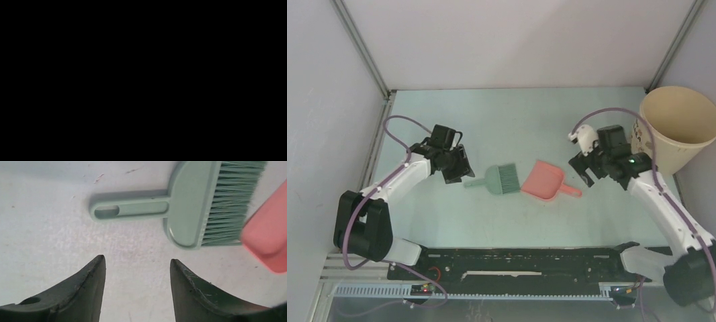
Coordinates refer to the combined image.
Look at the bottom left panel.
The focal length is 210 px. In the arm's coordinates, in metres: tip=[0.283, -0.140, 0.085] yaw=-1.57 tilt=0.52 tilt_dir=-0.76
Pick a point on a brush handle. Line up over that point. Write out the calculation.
Brush handle: at (130, 209)
Spot straight below the gripper: (110, 221)
Error right in the picture ≈ 0.021 m
Error up in the picture ≈ 0.009 m
Picture right, in the arm's axes = (cos(yaw), sin(yaw)) = (cos(-1.57), sin(-1.57)) = (0.001, -1.000)
Picture up, in the arm's axes = (-sin(yaw), cos(yaw)) = (1.000, 0.001)
Move = error right × picture right + error up × picture up = 0.021 × (0.001, -1.000) + 0.009 × (1.000, 0.001) = (0.009, -0.021) m
New position = tip + move = (0.283, -0.140) + (0.009, -0.021) = (0.292, -0.161) m
Length of the move = √(0.009² + (-0.021)²) = 0.023 m
Lined up before moving (within 0.02 m)? 0.023 ≥ 0.02, so no
